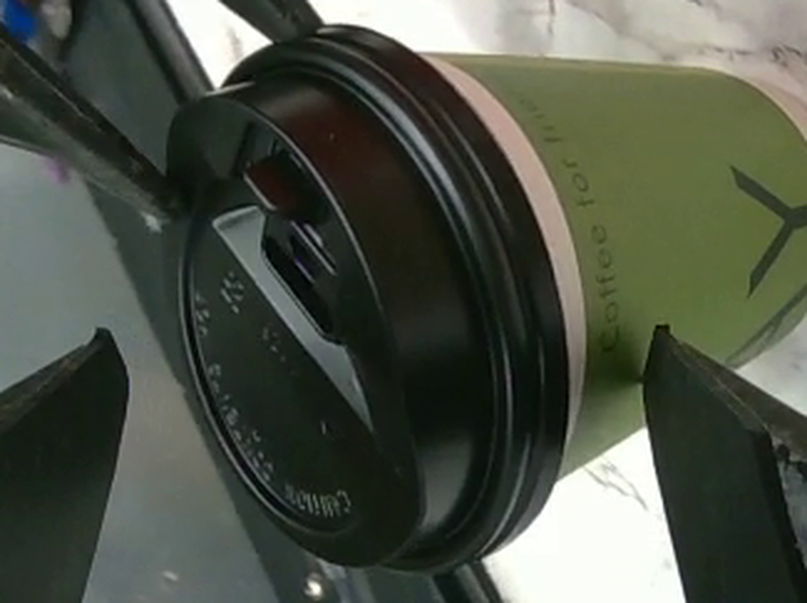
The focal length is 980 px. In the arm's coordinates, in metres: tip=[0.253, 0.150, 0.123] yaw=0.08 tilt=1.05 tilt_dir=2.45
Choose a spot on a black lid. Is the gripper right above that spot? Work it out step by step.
Black lid: pixel (373, 316)
Where the gripper would land: (381, 369)
Error right in the image ≈ 0.015 m
Error up in the image ≈ 0.014 m
Image right, in the arm's axes = (cos(yaw), sin(yaw)) = (cos(0.08), sin(0.08)) = (0.997, 0.080)
Image up, in the arm's axes = (-sin(yaw), cos(yaw)) = (-0.080, 0.997)
Move = error right * image right + error up * image up = 0.015 * (0.997, 0.080) + 0.014 * (-0.080, 0.997) = (0.014, 0.015) m
New position = tip + move = (0.253, 0.150) + (0.014, 0.015) = (0.267, 0.165) m
Length of the move = sqrt(0.014^2 + 0.015^2) = 0.021 m
Lined up (within 0.02 m)? 0.021 >= 0.02, so no
